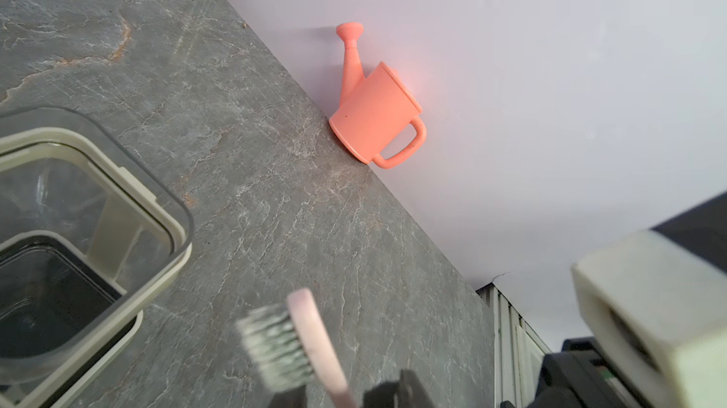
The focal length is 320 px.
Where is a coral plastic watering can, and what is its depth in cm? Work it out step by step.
Pixel: (379, 106)
Endpoints: (330, 123), (397, 74)
Span in pixels = sqrt((397 - 330)^2 + (123 - 74)^2) = 83 px
Real span: about 12.0 cm
Depth = focal length * real span / span in pixels = 320 * 12.0 / 83 = 46.3 cm
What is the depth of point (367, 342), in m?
0.322
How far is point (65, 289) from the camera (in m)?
0.183
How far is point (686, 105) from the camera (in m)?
0.423
